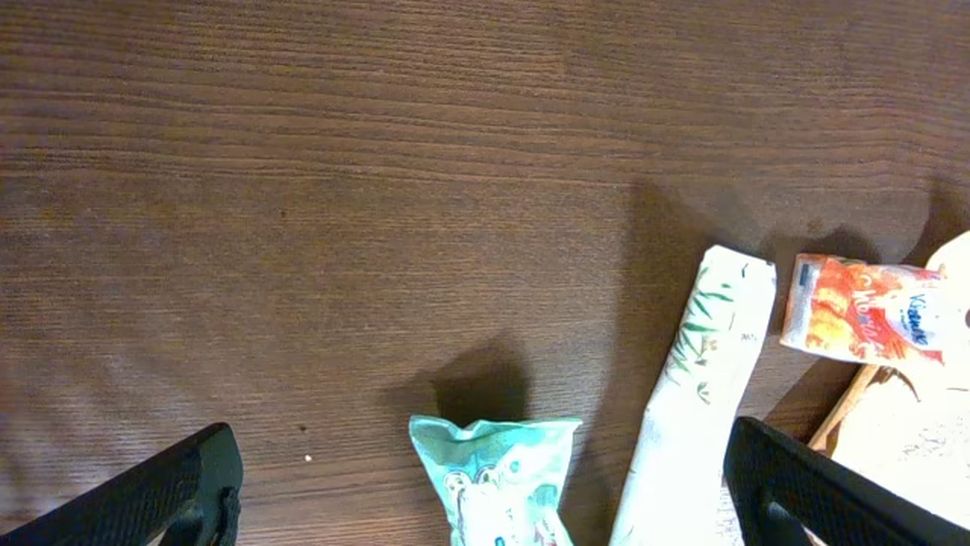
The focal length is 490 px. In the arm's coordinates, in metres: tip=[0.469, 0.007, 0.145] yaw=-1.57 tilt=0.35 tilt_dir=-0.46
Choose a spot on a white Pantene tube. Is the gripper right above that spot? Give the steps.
White Pantene tube: pixel (672, 490)
Where the gripper would land: (434, 297)
Error right in the image: about 0.119 m
Error up in the image: about -0.097 m
Image right, in the arm's axes = (cos(yaw), sin(yaw)) = (cos(-1.57), sin(-1.57)) = (0.001, -1.000)
Image up, in the arm's axes = (-sin(yaw), cos(yaw)) = (1.000, 0.001)
Move = error right * image right + error up * image up = 0.119 * (0.001, -1.000) + (-0.097) * (1.000, 0.001) = (-0.097, -0.119) m
Target = tip + move = (0.469, 0.007) + (-0.097, -0.119) = (0.372, -0.112) m
Distance to move = sqrt((-0.097)^2 + (-0.119)^2) = 0.154 m
Lined up (within 0.02 m)? 0.154 >= 0.02, so no
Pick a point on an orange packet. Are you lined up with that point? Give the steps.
Orange packet: pixel (870, 313)
Where the gripper would land: (434, 297)
Error right in the image: about 0.224 m
Error up in the image: about -0.006 m
Image right, in the arm's axes = (cos(yaw), sin(yaw)) = (cos(-1.57), sin(-1.57)) = (0.001, -1.000)
Image up, in the arm's axes = (-sin(yaw), cos(yaw)) = (1.000, 0.001)
Move = error right * image right + error up * image up = 0.224 * (0.001, -1.000) + (-0.006) * (1.000, 0.001) = (-0.006, -0.224) m
Target = tip + move = (0.469, 0.007) + (-0.006, -0.224) = (0.463, -0.217) m
Distance to move = sqrt((-0.006)^2 + (-0.224)^2) = 0.224 m
Lined up (within 0.02 m)? 0.224 >= 0.02, so no
